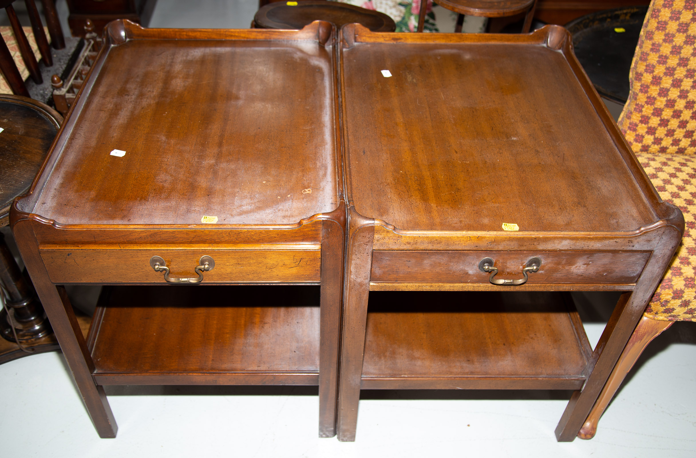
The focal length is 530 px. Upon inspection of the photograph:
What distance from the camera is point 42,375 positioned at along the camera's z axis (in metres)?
1.63

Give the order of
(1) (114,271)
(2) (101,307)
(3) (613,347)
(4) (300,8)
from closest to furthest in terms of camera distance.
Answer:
(1) (114,271) → (3) (613,347) → (2) (101,307) → (4) (300,8)

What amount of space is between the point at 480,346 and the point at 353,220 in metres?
0.65

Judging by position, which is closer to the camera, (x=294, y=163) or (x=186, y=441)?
(x=294, y=163)

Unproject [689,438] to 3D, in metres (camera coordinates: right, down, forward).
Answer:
(1.00, 0.61, 1.56)

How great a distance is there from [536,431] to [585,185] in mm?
781

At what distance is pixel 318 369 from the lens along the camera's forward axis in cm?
135

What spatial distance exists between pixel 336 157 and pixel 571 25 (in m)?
1.69

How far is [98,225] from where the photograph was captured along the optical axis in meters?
1.03

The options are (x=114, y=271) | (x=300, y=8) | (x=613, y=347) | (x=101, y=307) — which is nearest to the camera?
(x=114, y=271)

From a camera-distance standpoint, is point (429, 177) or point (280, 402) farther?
point (280, 402)

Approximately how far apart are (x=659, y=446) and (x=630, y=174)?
0.86 meters

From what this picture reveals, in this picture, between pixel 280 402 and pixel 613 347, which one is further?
pixel 280 402

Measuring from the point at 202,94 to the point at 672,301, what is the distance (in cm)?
127

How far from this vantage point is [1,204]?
4.11ft

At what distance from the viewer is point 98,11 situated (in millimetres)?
2990

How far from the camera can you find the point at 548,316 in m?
1.59

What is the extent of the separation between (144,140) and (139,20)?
213 centimetres

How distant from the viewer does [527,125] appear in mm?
1345

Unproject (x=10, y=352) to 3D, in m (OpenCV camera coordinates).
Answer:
(-1.04, 0.38, 1.65)

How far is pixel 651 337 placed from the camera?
4.43 feet

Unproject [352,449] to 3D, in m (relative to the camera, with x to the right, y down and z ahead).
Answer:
(0.01, 0.62, 1.50)

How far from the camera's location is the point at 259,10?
7.92 feet
